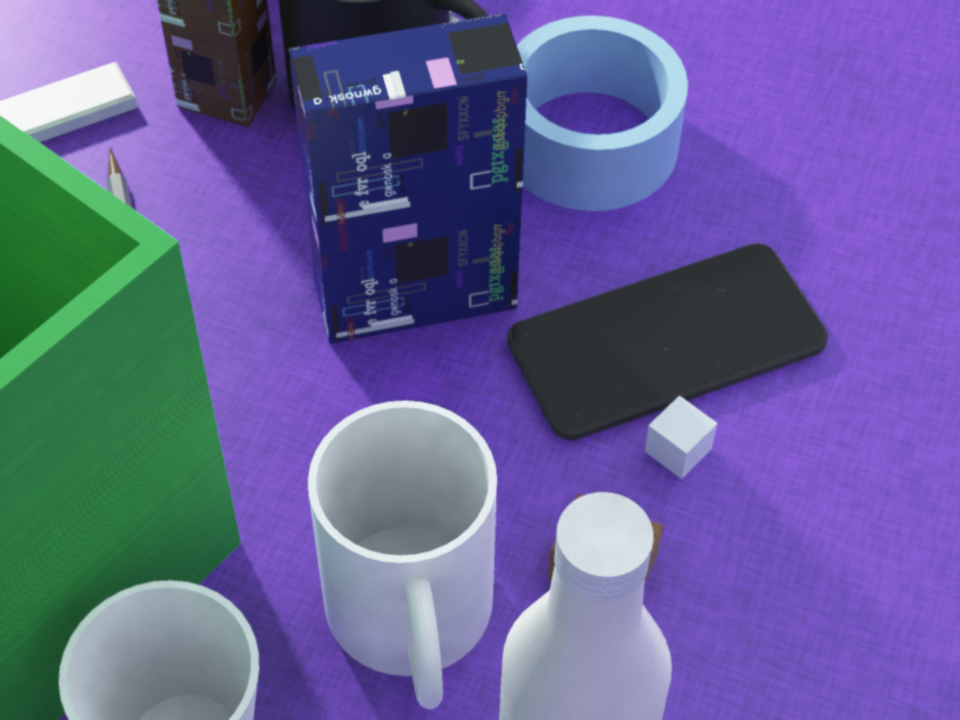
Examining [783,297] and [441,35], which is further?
[783,297]

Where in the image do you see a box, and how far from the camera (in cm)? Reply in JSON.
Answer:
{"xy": [413, 174], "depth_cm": 77.9}

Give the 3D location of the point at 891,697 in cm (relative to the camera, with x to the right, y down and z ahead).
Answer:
(18.0, 14.7, 76.2)

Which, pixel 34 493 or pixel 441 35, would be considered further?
pixel 441 35

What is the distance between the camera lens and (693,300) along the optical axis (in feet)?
2.87

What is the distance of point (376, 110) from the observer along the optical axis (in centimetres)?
74.1

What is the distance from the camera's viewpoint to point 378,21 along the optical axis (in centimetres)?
87.1

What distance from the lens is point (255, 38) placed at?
0.92m

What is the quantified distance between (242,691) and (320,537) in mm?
75

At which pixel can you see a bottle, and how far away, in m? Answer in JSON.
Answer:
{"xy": [590, 625], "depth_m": 0.562}

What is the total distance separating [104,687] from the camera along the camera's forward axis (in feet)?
2.34

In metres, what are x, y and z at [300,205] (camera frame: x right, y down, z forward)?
(-0.095, -0.081, 0.920)

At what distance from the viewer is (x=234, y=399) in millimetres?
849

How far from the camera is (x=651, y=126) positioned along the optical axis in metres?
0.89

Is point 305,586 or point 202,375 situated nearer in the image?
point 202,375

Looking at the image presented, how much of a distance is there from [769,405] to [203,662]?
0.30 m

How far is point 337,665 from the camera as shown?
0.77m

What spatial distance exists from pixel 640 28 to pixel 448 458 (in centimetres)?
30.3
